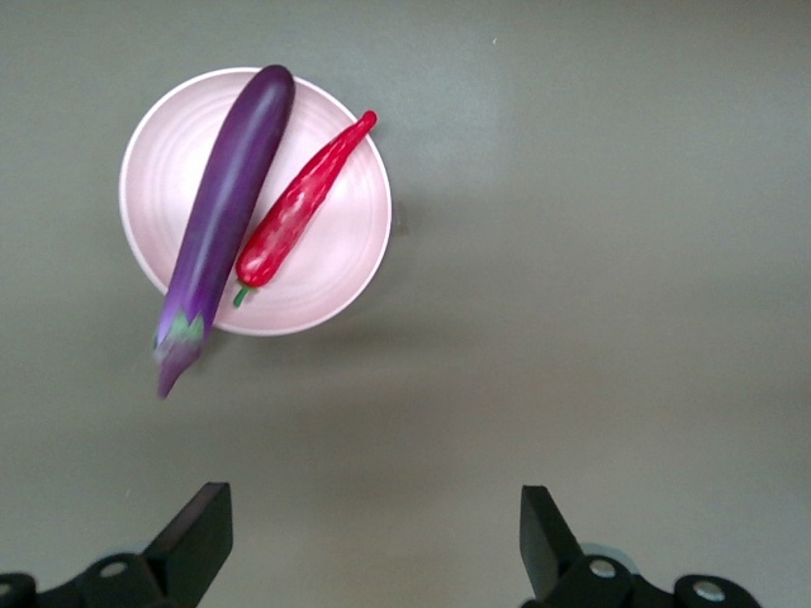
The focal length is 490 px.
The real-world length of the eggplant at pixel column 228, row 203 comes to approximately 9.7 in.
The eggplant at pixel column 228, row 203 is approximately 1.5 in in width.
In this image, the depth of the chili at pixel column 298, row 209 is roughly 14.8 in.
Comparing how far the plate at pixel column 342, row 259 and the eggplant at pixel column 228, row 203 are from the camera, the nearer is the eggplant.
